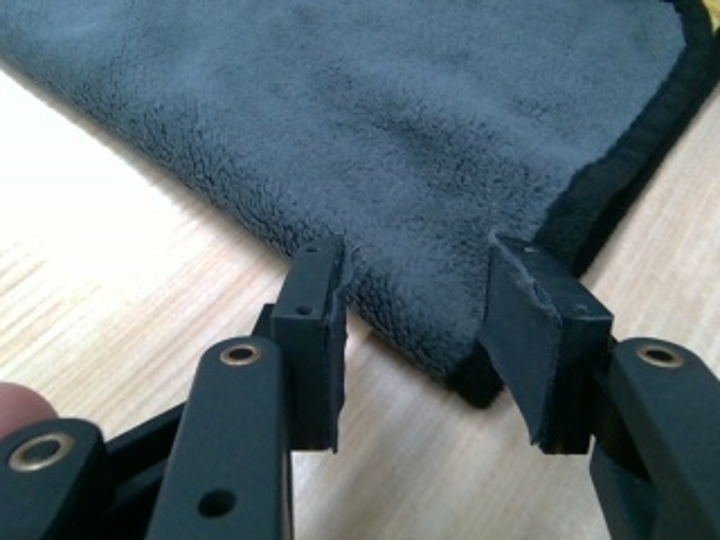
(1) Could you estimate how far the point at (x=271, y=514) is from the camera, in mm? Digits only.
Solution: 47
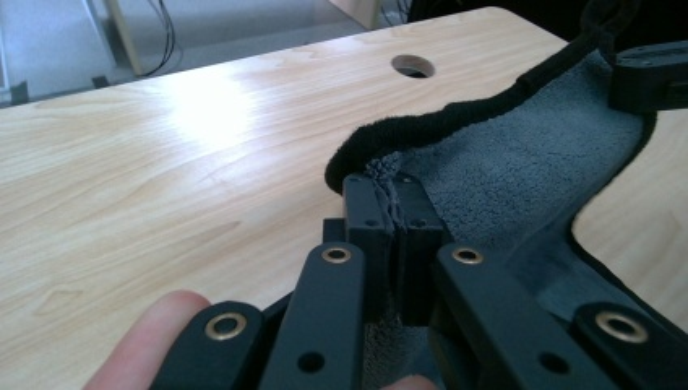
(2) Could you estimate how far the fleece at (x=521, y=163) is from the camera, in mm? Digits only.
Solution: 153
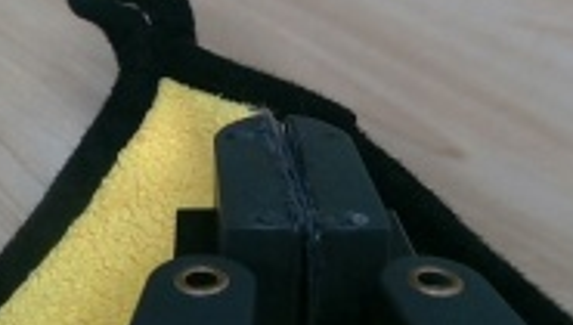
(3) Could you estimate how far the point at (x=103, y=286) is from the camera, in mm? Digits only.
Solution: 142
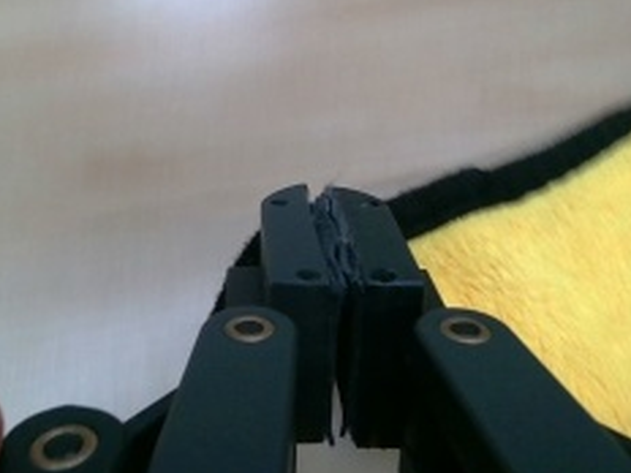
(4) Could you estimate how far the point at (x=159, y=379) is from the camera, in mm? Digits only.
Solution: 128
